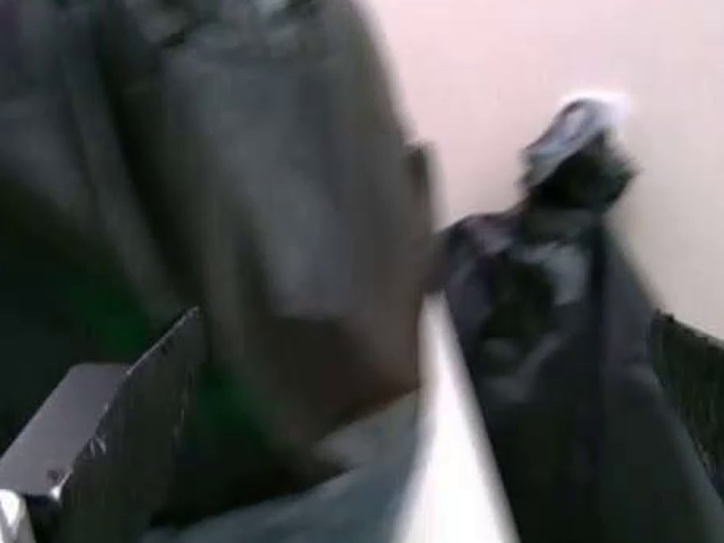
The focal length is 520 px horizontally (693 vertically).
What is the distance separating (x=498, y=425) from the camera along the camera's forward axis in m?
0.382

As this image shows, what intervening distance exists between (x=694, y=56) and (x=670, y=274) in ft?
0.420

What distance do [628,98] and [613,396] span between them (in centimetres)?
18.8

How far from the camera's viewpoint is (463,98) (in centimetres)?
49.4

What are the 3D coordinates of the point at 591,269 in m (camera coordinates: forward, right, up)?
(0.370, 0.167, 0.001)

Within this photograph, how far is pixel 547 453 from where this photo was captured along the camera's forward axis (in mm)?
355

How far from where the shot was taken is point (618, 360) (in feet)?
1.111

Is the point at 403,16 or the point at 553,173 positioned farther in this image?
the point at 403,16

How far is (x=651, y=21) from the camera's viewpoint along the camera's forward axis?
1.353 feet

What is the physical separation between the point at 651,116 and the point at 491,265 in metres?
0.150

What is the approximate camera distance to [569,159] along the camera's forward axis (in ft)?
1.213

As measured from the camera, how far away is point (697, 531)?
0.290 metres

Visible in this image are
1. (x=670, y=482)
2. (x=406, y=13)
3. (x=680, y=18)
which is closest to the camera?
(x=670, y=482)

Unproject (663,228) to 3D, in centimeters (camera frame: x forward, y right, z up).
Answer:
(38.0, 22.5, 2.4)

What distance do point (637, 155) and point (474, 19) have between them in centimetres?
18.7

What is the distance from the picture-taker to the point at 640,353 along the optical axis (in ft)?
1.085

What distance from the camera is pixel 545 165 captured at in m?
0.383

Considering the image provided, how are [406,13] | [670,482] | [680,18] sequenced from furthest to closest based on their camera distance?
[406,13]
[680,18]
[670,482]

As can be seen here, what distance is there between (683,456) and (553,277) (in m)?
0.123

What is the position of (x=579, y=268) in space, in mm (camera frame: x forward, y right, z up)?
(372, 158, 2)

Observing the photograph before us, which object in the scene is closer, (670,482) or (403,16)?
(670,482)

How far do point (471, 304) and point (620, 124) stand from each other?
0.525 feet

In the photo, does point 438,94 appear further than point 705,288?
Yes
